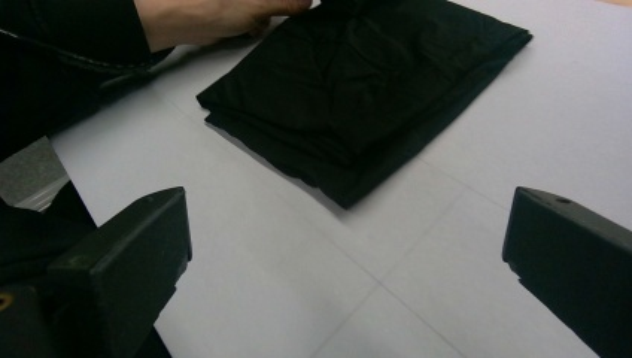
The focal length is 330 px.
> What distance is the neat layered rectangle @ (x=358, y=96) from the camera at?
Maybe 0.273 meters.
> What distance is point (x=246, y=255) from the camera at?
Maybe 0.208 meters.
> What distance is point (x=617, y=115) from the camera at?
Maybe 0.246 meters.
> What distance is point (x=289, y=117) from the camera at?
Maybe 0.267 meters.
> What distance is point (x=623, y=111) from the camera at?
Maybe 0.248 meters.
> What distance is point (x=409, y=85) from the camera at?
Maybe 0.264 meters.
